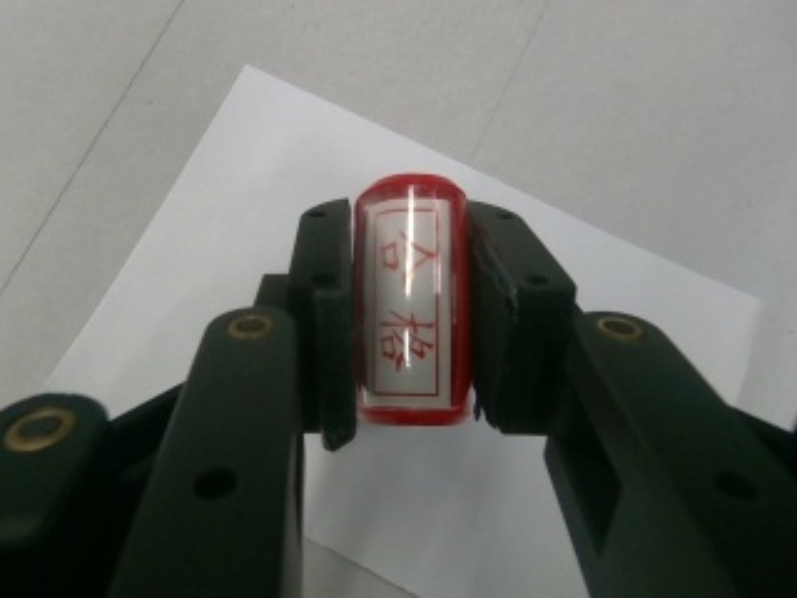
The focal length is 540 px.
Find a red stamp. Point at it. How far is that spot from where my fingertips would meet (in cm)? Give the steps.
Where the fingertips would meet: pixel (392, 275), depth ≈ 10.8 cm
Red stamp: pixel (412, 310), depth ≈ 10.0 cm
Forward = object depth - fingertip depth = 10.0 - 10.8 = -0.8 cm
Right of the fingertips ≈ 0.3 cm
Down from the fingertips ≈ 0.7 cm
Straight-line distance = sqrt(forward^2 + right^2 + down^2) = sqrt((-0.8)^2 + 0.3^2 + 0.7^2) = 1.1 cm
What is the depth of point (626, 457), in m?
0.06
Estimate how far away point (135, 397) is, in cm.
12.9
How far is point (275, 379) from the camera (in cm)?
6.9
